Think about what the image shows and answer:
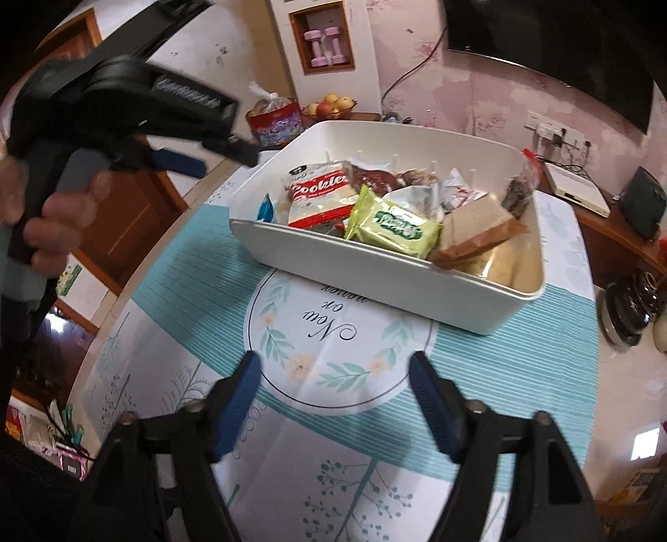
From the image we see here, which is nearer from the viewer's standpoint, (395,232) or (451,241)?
(451,241)

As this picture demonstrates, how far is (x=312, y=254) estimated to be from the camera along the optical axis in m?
0.220

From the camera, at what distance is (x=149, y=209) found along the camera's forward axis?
5.041 ft

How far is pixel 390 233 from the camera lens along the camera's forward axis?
0.616 ft

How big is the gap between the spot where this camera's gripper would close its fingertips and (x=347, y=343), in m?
0.109

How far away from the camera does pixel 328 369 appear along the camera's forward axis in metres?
0.226

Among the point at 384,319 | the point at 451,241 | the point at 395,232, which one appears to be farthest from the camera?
the point at 384,319

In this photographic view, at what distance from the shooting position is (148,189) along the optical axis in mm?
1465

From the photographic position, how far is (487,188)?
0.305 metres

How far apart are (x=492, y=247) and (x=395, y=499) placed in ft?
0.668

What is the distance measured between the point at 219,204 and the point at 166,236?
1.614 metres

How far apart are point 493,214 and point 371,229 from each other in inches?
3.65

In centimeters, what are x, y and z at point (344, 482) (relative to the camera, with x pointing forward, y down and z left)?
(16.7, 16.1, -0.9)

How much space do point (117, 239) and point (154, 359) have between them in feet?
5.810

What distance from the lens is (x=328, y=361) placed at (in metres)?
0.229

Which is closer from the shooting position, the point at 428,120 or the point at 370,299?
the point at 370,299

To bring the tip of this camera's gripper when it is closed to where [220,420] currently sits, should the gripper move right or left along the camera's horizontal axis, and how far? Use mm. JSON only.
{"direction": "left", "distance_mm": 38}

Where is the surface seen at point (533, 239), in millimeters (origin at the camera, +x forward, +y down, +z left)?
(164, -40, -168)

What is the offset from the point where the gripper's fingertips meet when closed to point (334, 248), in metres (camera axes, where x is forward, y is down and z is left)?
(0.066, -0.066, 0.000)

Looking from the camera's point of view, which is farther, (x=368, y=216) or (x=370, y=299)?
(x=370, y=299)

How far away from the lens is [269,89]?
6.657 ft

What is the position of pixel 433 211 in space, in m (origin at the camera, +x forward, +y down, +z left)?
(0.199, -0.064, -0.084)

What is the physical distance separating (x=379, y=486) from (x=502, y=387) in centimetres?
13.8

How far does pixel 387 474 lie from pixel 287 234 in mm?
218

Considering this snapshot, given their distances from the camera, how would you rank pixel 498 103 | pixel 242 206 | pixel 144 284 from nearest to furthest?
pixel 242 206
pixel 144 284
pixel 498 103

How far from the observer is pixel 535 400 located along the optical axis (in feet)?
0.541

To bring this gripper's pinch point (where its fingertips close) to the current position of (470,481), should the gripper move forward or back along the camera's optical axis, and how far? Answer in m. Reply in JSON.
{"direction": "back", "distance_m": 0.085}
